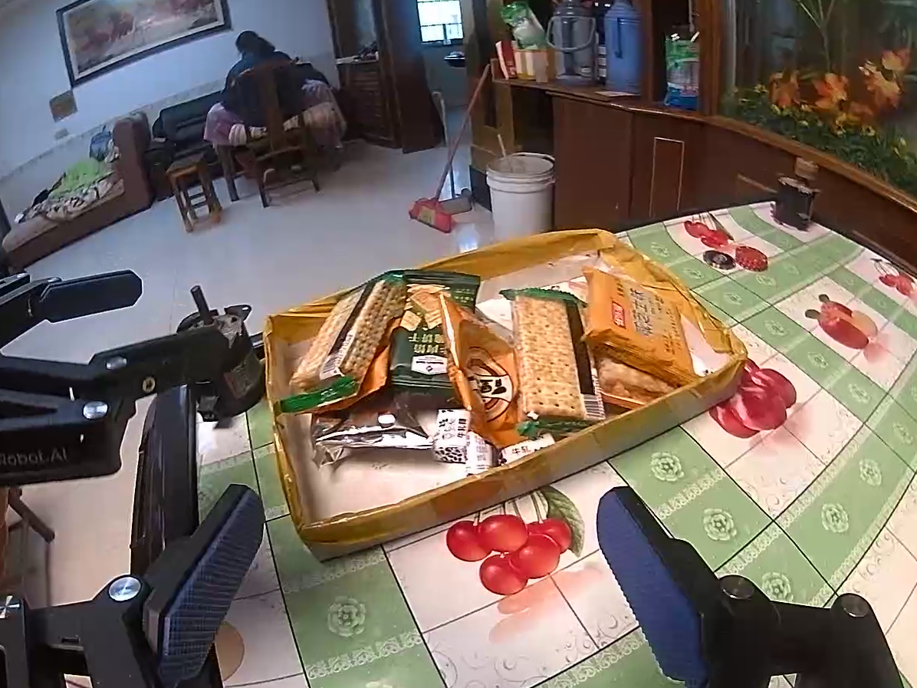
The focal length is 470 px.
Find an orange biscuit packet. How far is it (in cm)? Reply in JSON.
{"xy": [481, 357], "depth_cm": 25.8}
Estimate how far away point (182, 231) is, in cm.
294.2
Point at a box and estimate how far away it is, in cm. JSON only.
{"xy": [327, 502], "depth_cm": 25.2}
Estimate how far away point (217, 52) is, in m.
3.71
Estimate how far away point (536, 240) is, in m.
0.37
